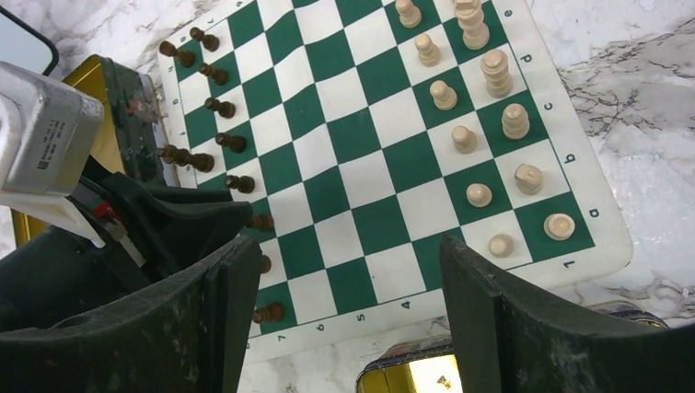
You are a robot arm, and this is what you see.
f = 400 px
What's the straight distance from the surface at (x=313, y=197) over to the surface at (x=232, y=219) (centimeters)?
It's about 7.2cm.

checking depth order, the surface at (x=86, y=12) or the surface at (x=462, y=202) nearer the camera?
Closer: the surface at (x=462, y=202)

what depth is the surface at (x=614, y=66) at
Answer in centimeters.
It's about 24.6cm away.

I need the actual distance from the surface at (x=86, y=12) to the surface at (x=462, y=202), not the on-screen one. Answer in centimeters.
Straight line: 51.0cm.

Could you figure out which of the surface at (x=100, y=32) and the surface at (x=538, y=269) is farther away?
The surface at (x=100, y=32) sits farther back.

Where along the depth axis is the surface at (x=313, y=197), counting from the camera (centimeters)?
Its depth is about 32.9cm.

